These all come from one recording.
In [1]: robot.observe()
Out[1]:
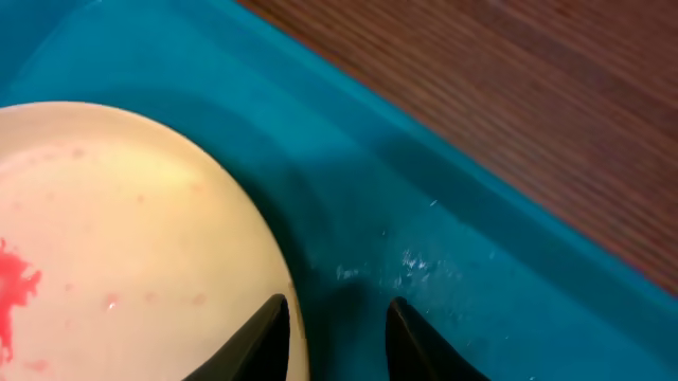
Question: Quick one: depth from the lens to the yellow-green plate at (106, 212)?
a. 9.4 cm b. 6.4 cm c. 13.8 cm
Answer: c

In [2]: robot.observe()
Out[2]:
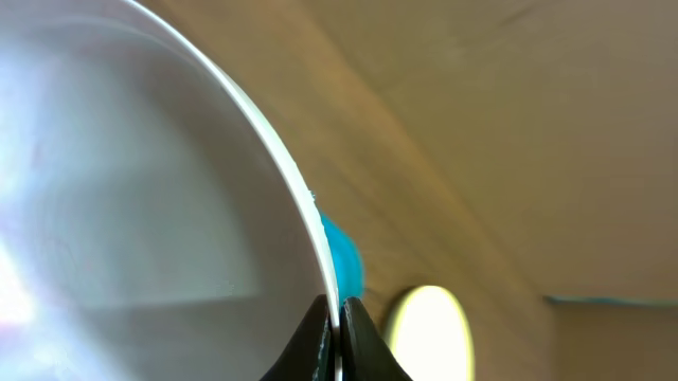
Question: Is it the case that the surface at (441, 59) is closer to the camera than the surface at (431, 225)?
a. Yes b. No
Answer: a

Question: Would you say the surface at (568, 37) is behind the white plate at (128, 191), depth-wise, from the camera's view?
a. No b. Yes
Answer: b

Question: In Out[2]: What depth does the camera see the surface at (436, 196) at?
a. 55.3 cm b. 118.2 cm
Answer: a

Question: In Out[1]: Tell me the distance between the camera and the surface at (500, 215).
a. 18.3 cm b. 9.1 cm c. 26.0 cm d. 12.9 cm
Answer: d

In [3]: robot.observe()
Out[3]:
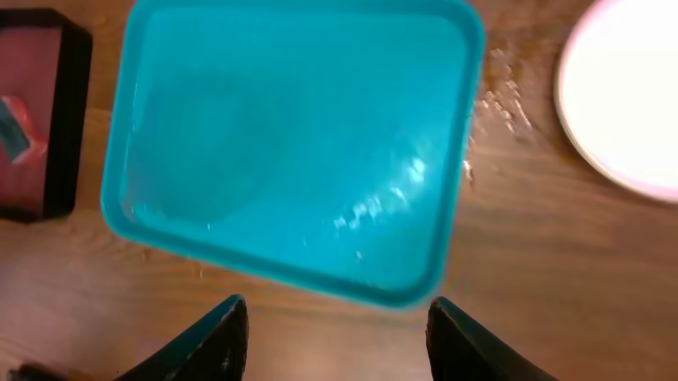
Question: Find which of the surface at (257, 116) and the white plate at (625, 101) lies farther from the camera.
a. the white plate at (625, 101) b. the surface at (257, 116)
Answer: b

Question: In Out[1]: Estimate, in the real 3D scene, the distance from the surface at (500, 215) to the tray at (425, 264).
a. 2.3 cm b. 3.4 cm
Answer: b

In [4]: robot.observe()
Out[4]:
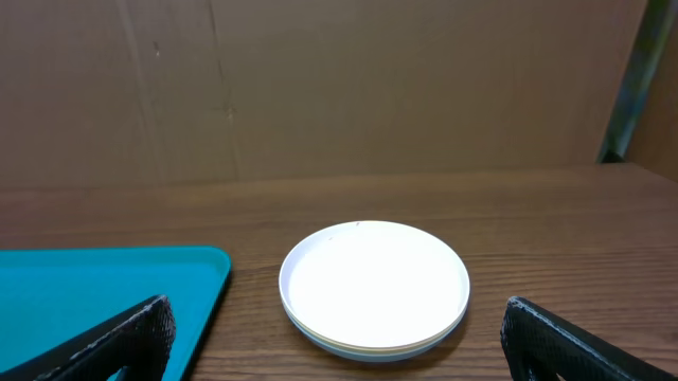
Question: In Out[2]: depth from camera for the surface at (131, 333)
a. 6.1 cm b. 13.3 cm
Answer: b

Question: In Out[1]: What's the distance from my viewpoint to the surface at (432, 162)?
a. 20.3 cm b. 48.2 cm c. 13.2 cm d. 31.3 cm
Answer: c

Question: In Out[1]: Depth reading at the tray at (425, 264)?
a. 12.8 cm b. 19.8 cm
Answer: a

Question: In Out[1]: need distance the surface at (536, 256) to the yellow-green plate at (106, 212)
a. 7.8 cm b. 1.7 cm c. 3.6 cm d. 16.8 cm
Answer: d

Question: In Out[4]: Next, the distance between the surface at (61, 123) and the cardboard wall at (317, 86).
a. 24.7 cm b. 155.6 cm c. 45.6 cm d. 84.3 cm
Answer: c

